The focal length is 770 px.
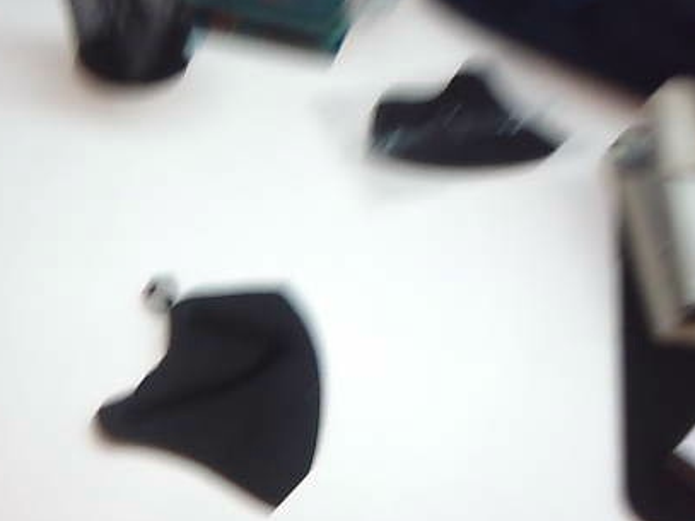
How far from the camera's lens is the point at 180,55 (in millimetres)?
558

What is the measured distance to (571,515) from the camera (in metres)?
0.365

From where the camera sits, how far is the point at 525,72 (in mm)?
589

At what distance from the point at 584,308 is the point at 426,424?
0.122 metres

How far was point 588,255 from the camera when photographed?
1.547 feet

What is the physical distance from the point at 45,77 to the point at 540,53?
0.361 meters

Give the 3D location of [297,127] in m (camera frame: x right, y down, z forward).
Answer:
(-0.034, -0.090, 0.530)

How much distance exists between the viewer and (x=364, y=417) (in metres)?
0.388

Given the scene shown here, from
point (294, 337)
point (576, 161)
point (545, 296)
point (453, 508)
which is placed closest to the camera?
point (453, 508)

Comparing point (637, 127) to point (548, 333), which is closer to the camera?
point (548, 333)

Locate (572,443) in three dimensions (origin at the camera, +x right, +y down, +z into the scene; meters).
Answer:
(0.110, 0.090, 0.389)

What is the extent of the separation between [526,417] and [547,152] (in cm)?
20.4

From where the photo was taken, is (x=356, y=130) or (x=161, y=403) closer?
(x=161, y=403)

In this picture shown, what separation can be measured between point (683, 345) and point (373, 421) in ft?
0.569

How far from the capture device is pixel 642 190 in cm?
49.1

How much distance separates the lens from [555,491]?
37.2 centimetres

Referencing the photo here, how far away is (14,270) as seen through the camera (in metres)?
0.431

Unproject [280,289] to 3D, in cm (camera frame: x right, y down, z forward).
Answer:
(-3.8, 1.6, 43.6)

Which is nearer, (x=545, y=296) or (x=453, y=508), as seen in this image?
(x=453, y=508)

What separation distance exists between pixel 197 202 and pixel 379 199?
0.114 meters

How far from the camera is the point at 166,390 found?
38.6 cm

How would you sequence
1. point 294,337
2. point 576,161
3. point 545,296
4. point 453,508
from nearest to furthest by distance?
point 453,508 → point 294,337 → point 545,296 → point 576,161

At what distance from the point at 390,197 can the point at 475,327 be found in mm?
107
